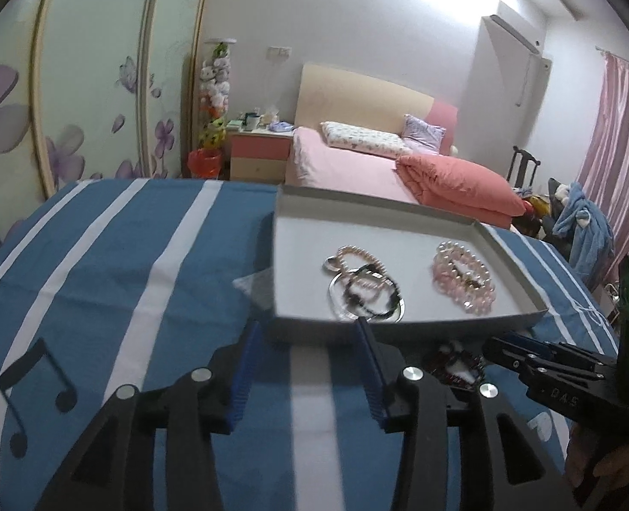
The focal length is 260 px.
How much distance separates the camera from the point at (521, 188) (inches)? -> Roughly 77.9 inches
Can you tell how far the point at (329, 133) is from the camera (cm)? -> Roughly 171.7 centimeters
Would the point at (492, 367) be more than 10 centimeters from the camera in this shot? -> Yep
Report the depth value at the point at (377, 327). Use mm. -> Roughly 176 millimeters
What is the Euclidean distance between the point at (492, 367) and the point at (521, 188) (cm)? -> Roughly 272.7 centimeters
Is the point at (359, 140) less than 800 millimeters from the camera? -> Nope
